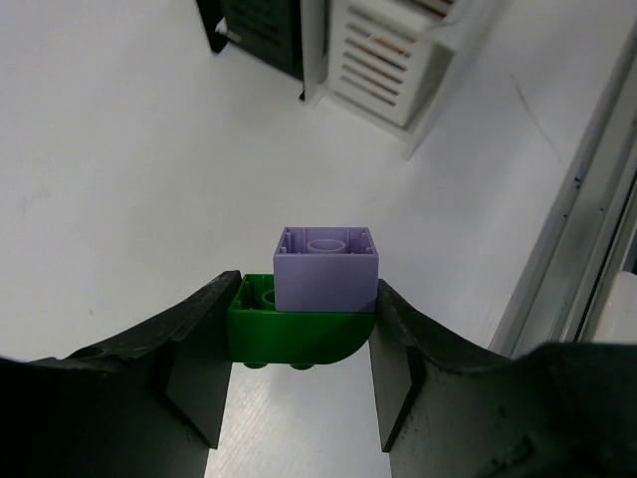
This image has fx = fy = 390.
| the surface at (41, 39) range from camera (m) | 0.379 |
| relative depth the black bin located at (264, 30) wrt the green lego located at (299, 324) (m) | 0.200 |
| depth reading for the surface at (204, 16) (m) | 0.341 |
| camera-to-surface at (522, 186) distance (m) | 0.346 |
